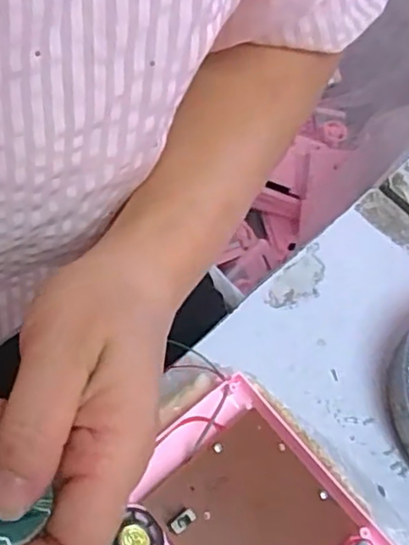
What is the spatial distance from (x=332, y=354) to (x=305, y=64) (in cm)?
16.2

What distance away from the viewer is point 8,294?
0.970ft

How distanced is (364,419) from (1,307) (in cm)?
21.4

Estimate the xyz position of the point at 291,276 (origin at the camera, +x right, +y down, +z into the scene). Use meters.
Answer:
(0.051, 0.004, 0.392)

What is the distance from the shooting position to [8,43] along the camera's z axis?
0.601 ft

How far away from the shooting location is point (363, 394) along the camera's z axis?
1.201ft

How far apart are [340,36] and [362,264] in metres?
0.147

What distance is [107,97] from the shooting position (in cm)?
21.2

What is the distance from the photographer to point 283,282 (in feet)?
1.268

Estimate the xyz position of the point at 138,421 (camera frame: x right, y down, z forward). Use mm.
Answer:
(-22, 49, 190)

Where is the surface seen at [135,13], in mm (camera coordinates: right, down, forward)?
(-24, -83, 200)

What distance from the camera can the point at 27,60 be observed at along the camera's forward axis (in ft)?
0.626

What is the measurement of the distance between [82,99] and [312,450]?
0.195m

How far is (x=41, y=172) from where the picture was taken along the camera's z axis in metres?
0.220

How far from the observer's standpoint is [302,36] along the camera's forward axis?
1.024 feet

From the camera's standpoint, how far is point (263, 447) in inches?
11.60
